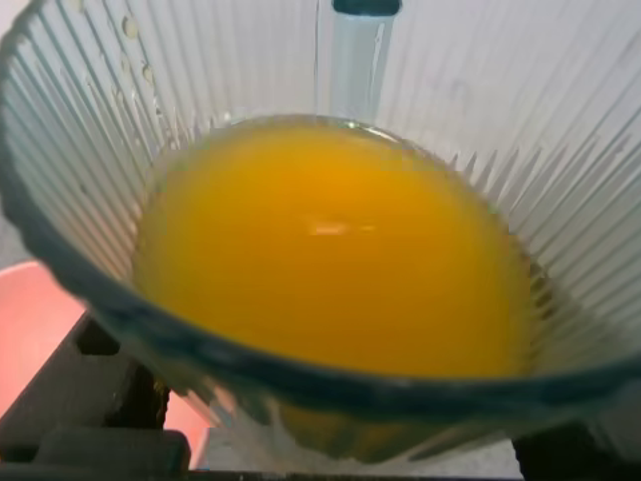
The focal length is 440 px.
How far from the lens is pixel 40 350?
0.241 meters

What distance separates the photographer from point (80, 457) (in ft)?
0.189

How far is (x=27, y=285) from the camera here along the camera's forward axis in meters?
0.223

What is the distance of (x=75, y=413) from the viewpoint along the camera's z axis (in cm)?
6.5
